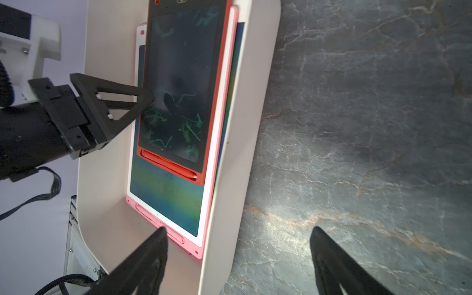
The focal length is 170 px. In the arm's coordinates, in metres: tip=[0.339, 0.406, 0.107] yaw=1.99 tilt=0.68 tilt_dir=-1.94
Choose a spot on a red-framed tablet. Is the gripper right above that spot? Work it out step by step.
Red-framed tablet: at (187, 26)
Spot straight below the gripper: (281, 194)
Error right in the picture ≈ -0.094 m
Error up in the picture ≈ 0.171 m
Picture right, in the arm's axes = (cos(yaw), sin(yaw)) = (cos(1.99), sin(1.99)) = (-0.407, 0.913)
Picture up, in the arm's axes = (-sin(yaw), cos(yaw)) = (-0.913, -0.407)
Move = error right · picture right + error up · picture up = -0.094 · (-0.407, 0.913) + 0.171 · (-0.913, -0.407) = (-0.118, -0.155) m
New position = tip + move = (0.339, 0.406) + (-0.118, -0.155) = (0.221, 0.251) m
Distance to move = √((-0.118)² + (-0.155)²) = 0.195 m
Lined up (within 0.02 m)? 0.195 ≥ 0.02, so no
